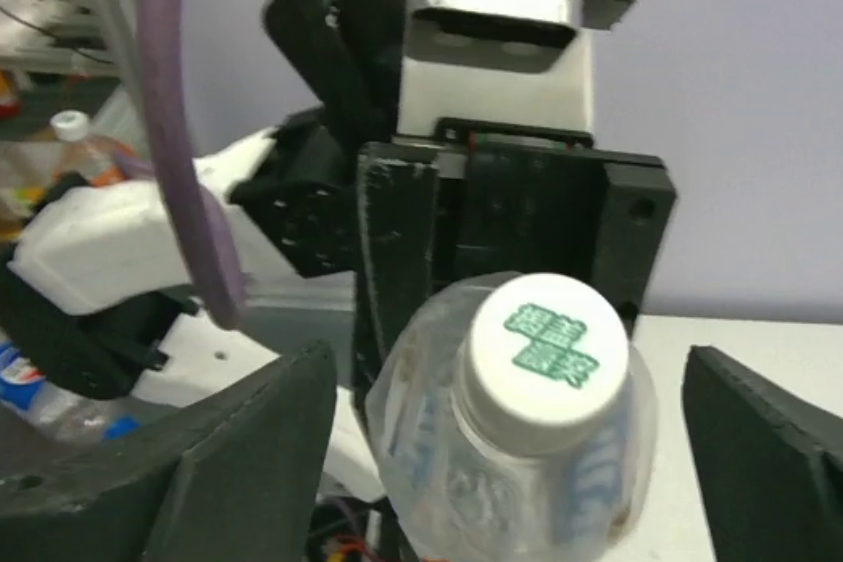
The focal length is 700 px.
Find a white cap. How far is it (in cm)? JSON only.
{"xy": [544, 353], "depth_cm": 12.7}
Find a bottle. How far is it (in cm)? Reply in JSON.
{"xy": [510, 401], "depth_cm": 12.5}
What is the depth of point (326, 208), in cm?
30.7
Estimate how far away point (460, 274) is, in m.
0.221
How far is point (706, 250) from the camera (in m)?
0.764
